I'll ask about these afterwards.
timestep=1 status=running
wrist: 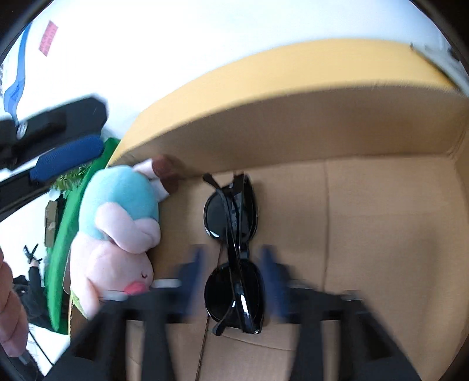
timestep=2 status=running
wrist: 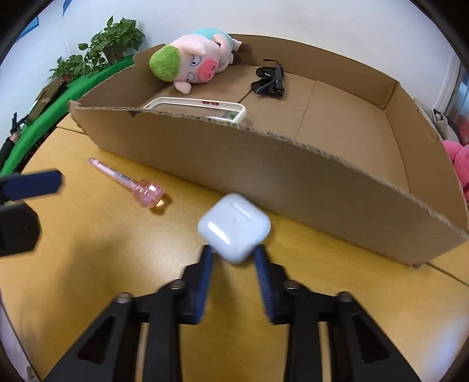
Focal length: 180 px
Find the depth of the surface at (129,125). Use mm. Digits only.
110
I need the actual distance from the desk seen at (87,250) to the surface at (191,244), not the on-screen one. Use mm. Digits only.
111
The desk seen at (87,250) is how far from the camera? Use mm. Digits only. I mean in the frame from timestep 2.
125
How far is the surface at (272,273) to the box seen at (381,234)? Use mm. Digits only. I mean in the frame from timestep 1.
92
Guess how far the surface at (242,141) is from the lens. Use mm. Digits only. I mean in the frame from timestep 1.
145
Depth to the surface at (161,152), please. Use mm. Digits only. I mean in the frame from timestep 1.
170
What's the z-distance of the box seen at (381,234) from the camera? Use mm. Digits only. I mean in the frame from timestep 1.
99
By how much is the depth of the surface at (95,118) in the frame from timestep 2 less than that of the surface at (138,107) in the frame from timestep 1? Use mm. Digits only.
541
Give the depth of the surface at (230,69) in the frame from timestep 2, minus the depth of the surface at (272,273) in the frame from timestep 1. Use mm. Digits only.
229
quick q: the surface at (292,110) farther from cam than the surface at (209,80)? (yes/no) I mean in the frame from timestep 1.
no
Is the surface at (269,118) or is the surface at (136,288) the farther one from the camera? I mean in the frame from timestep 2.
surface at (269,118)
